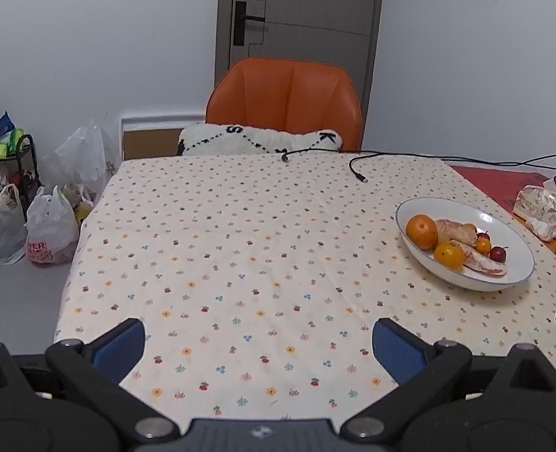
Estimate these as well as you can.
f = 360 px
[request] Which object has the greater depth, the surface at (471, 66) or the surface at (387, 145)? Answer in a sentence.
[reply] Comparing the surface at (387, 145) and the surface at (471, 66), the more distant object is the surface at (387, 145).
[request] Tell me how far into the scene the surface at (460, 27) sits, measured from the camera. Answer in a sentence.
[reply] The camera sees the surface at (460, 27) at a depth of 47 inches.
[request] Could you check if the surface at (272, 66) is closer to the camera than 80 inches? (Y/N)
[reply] Y.
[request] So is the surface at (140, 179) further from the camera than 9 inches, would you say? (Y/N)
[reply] Y.
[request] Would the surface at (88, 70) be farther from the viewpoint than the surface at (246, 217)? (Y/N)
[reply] Y.
